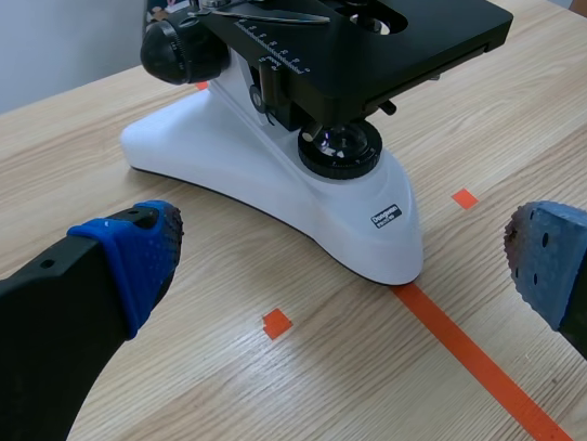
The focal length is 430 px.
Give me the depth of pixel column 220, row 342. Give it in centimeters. around 31.7 centimeters
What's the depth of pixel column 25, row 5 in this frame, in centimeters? around 117.2 centimeters
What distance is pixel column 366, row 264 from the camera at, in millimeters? around 319 millimeters
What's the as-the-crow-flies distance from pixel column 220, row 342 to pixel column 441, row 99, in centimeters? around 37.2 centimeters
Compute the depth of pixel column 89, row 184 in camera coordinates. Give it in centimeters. around 41.7 centimeters
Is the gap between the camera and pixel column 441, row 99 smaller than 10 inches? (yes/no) no
